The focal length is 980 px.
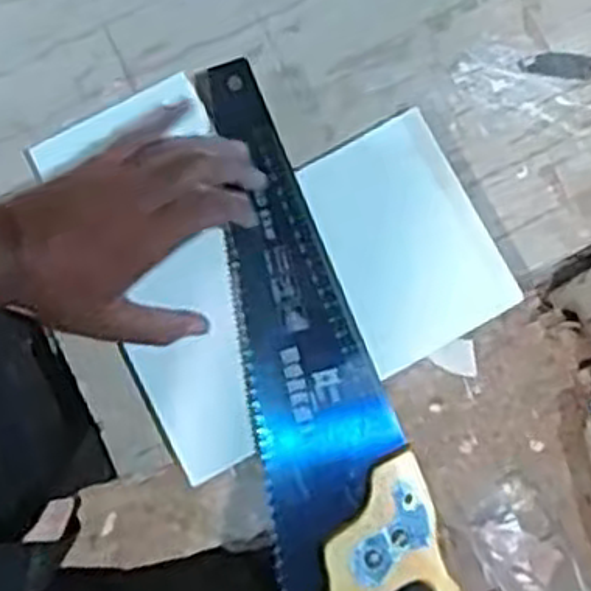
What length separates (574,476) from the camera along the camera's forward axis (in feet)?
4.28

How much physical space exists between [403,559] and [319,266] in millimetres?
183

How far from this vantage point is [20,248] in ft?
1.79

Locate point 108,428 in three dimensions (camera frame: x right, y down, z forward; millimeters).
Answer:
(-119, 83, 670)

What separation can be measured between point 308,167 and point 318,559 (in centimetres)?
24.2

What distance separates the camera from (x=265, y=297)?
0.64 meters

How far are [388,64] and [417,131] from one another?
0.06 meters

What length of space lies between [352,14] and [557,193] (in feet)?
0.62

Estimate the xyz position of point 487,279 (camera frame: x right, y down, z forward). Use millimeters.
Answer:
(123, -11, 622)

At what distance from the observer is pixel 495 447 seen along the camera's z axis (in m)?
1.32

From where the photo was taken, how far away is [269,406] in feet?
2.07

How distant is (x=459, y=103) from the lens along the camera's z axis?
0.65m

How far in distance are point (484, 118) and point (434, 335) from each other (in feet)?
0.50

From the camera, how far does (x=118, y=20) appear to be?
676 mm

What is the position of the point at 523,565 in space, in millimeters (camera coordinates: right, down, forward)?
(298, 344, 1309)

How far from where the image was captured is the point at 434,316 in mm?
629

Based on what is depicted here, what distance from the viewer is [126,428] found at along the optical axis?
2.180 ft
